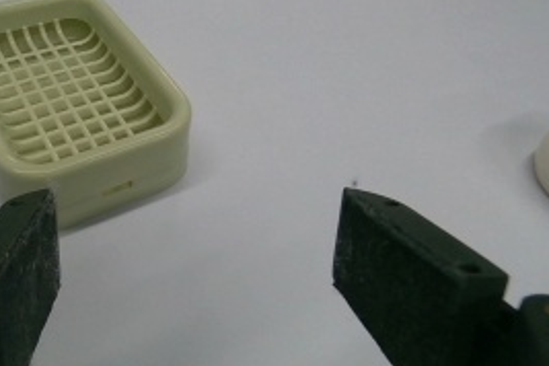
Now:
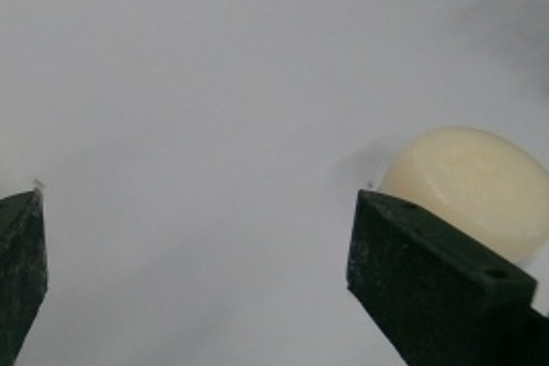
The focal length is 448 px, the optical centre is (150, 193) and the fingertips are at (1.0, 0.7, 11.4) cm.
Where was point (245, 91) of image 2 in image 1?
[391, 59]
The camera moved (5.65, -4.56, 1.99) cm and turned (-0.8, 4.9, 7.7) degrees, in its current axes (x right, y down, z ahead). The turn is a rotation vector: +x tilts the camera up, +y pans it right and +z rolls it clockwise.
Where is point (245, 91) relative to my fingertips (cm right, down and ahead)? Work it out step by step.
In image 1: (391, 59)
Lens distortion: small
Corrected for the turn = (391, 59) rotated by (0.8, -4.9, -7.7) degrees = (325, 30)
Parallax in x = 325 − 245 = 80 px
Pixels from centre = 325 − 150 = 175 px
Depth = (focal length × move right − pixels from centre × move ahead) / parallax = (448 × 5.65 − 175 × 1.99) / 80 = (2531.2 − 348.25) / 80 = 2182.95 / 80 = 27.3 cm
Right of the camera = (x − centre x) × depth / focal length = (245 − 150) × 27.3 / 448 = 5.8 cm
Down from the camera = (y − centre y) × depth / focal length = (91 − 193) × 27.3 / 448 = -6.2 cm
Offset = (right, down, depth) − fingertips = (5.8, -6.2, 27.3) − (1.0, 0.7, 11.4) = (4.8, -6.9, 15.9) cm
Would the fingertips close on that exact spot? no
